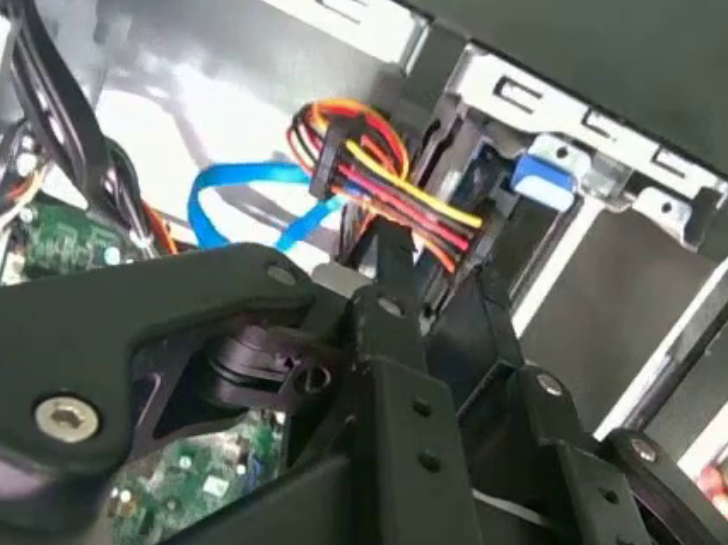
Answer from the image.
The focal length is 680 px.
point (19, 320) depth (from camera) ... 7.6 cm
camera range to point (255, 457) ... 39.3 cm
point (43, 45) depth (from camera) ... 20.0 cm
